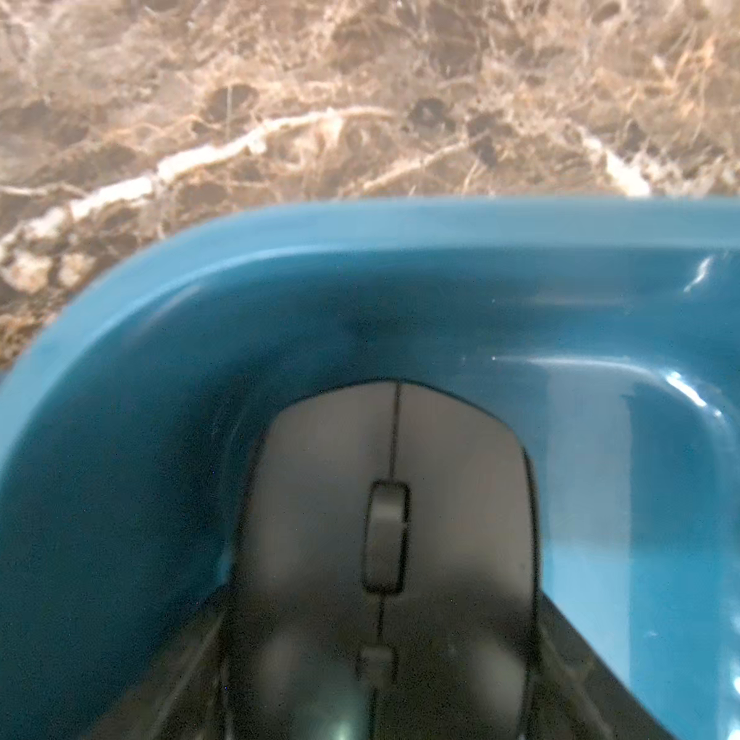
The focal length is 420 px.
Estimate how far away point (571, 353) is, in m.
0.105
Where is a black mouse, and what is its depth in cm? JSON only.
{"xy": [383, 594], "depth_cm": 7.6}
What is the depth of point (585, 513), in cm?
10.8
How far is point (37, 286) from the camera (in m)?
0.119
